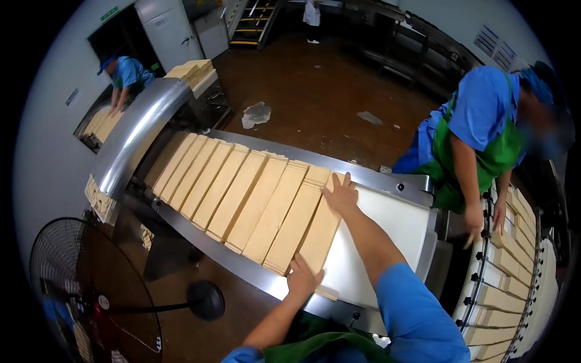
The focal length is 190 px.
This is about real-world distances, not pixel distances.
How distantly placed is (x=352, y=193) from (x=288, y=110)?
6.905ft

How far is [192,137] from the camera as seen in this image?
0.85 metres

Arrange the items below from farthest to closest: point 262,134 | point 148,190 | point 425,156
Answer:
point 262,134, point 148,190, point 425,156

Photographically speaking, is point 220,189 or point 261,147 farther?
point 261,147

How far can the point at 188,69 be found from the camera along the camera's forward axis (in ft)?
3.91

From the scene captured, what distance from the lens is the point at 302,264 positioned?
51.8 cm

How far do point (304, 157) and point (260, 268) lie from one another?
449 mm

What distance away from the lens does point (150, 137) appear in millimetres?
655

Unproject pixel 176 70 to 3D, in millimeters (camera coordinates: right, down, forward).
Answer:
(-1119, -1102, 1191)

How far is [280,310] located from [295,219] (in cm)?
28.9

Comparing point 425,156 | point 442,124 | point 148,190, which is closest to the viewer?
point 442,124

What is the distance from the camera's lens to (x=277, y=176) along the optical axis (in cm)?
66.4

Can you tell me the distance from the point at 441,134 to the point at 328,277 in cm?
66.7

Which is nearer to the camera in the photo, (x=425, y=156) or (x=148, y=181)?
(x=425, y=156)

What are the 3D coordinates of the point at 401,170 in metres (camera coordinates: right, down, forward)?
(0.520, -0.091, 0.814)

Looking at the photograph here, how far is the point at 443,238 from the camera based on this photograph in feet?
4.38

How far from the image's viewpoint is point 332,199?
54.9 cm

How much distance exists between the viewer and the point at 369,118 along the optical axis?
2074mm

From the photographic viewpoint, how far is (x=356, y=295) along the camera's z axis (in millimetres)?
507

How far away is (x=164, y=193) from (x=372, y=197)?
2.982 feet

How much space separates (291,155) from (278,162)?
0.269 ft

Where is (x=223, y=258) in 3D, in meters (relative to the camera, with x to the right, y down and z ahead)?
(-0.258, 0.245, 0.591)

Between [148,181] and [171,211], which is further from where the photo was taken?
[148,181]
